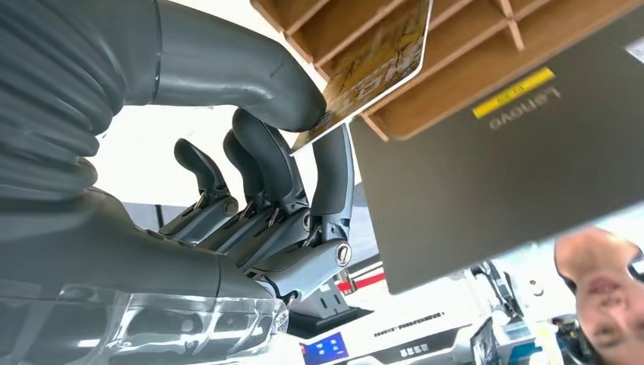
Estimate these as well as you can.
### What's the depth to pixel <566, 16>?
211 mm.

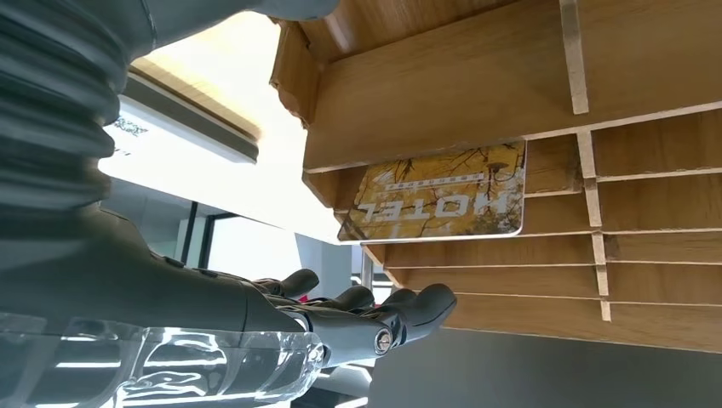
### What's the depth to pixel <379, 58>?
149 mm.

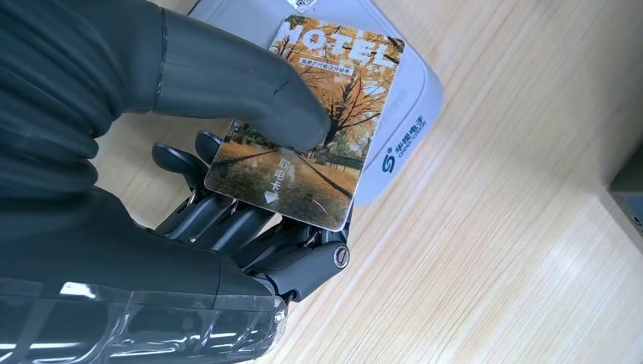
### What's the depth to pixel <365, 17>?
203 mm.

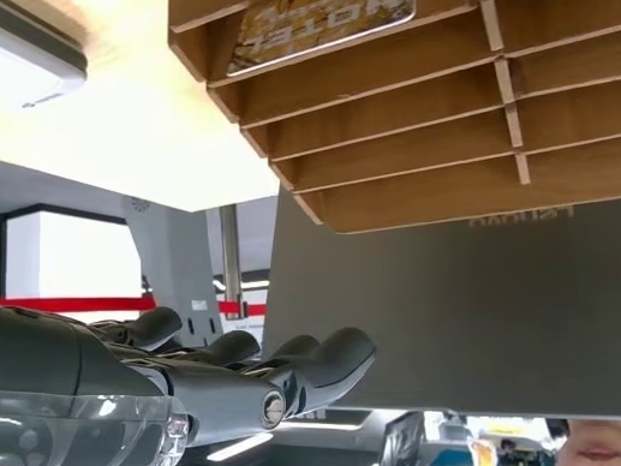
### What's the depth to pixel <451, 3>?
164 mm.

